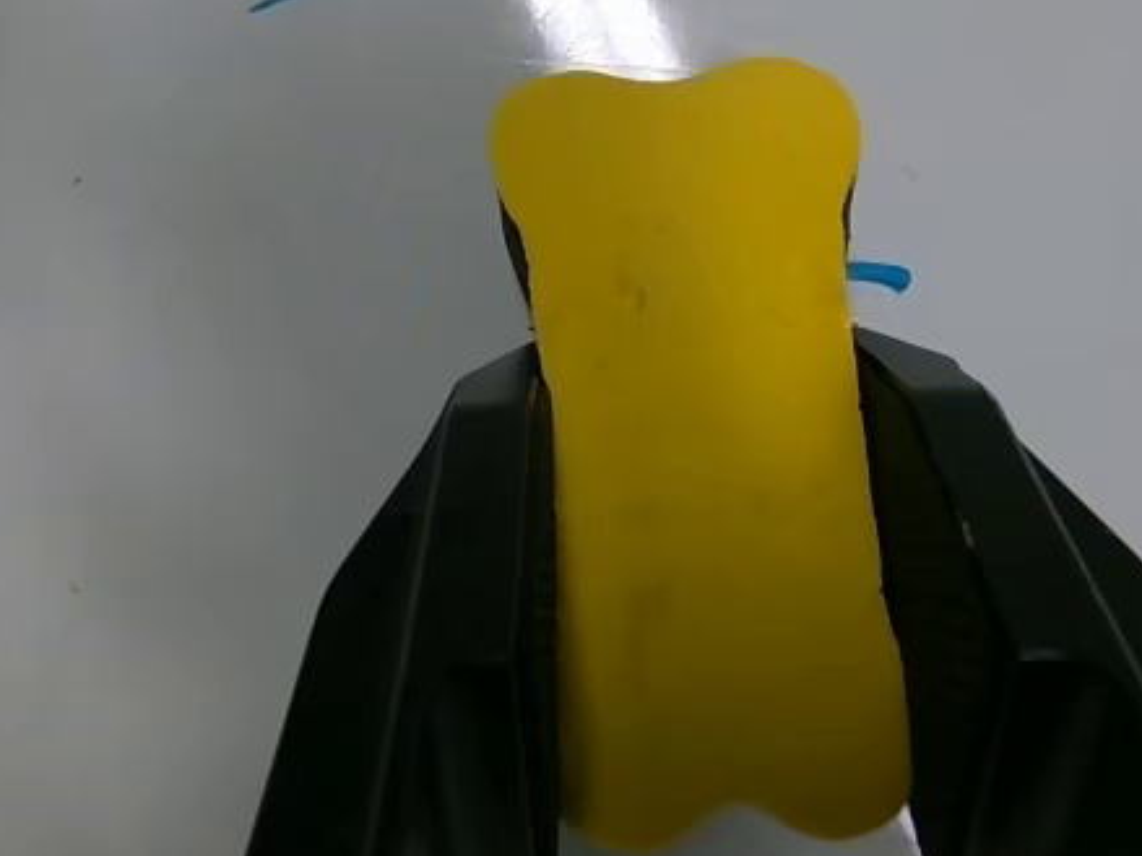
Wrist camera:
Q: Give me the width of the yellow eraser, please.
A: around 24 mm
Q: Give me the depth of the short blue stroke.
A: around 125 mm
Q: how long is the yellow eraser actually, not in the image
A: around 59 mm
Q: What is the true 3D distance from the yellow eraser to the short blue stroke?
A: around 54 mm
